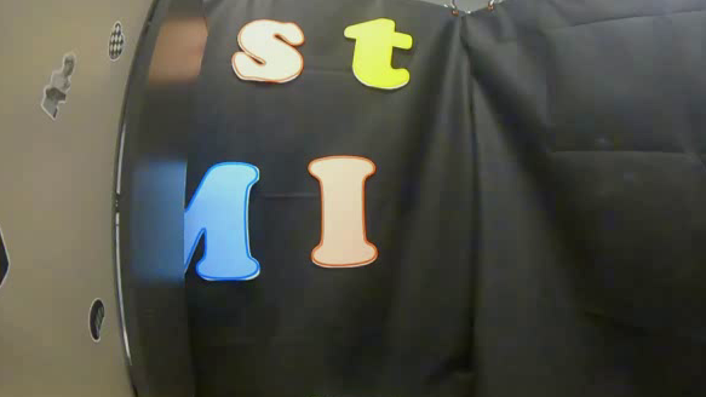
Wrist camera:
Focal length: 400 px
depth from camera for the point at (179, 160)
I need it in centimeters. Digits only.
59.7

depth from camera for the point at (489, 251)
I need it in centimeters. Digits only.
80.4

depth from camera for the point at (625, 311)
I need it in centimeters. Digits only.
53.3

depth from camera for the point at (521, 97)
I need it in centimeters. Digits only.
80.9

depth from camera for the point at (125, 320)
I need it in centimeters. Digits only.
34.6

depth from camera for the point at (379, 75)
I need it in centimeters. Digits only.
95.7

